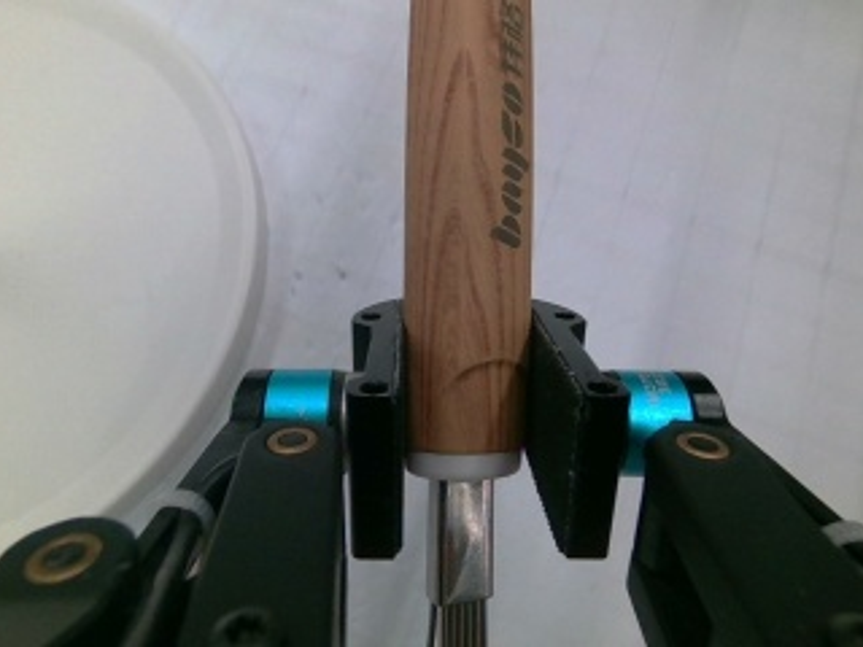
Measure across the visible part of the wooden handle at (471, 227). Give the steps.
Real size ≈ 2.0 cm
Endpoints: (408, 226), (530, 228)
Size in pixels = sqrt((530 - 408)^2 + (228 - 226)^2) = 122 px
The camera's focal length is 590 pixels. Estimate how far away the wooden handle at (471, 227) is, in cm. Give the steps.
Depth = focal length * real size / size in pixels = 590 * 2.0 / 122 = 9.7 cm
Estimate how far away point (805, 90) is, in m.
0.218
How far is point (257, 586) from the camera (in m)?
0.050
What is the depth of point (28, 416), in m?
0.164
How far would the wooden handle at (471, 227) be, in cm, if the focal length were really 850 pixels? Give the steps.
Depth = focal length * real size / size in pixels = 850 * 2.0 / 122 = 13.9 cm
